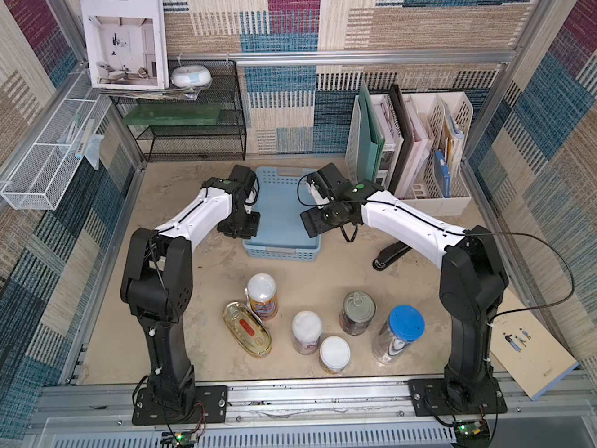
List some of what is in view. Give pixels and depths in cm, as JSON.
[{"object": "dark tomato tin can", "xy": [359, 309], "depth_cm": 78.4}, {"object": "orange fruit can white lid", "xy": [335, 351], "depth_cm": 75.9}, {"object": "clear tube blue lid", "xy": [405, 324], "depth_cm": 66.2}, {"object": "blue book in organizer", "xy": [439, 156], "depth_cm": 97.6}, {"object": "white round device", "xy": [185, 76], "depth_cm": 87.8}, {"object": "black wire shelf", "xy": [195, 118], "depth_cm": 95.7}]
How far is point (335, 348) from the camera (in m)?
0.76
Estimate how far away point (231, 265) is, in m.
0.97
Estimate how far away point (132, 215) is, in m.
1.08
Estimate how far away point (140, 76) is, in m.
0.82
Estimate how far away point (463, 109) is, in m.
1.02
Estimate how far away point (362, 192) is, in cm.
66.7
